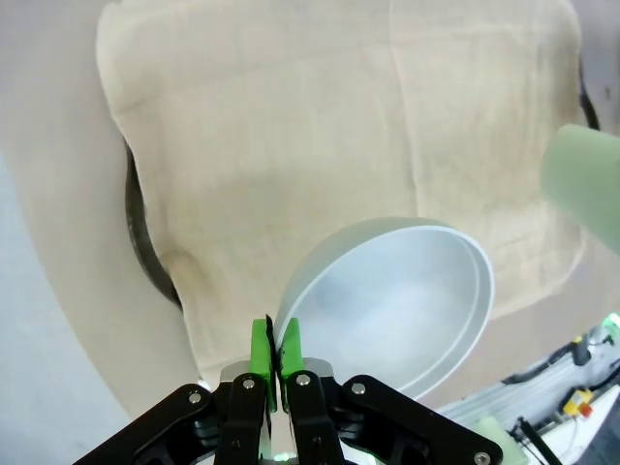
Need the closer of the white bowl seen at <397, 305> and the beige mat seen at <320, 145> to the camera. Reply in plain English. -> That would be the white bowl.
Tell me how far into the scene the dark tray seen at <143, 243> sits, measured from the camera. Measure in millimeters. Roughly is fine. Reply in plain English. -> About 222 mm.
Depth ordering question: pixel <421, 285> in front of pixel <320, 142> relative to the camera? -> Yes.
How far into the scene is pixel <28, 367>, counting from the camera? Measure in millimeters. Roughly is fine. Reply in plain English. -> Estimated at 1203 mm.
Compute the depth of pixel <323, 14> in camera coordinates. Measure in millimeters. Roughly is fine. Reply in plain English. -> It's about 205 mm away.
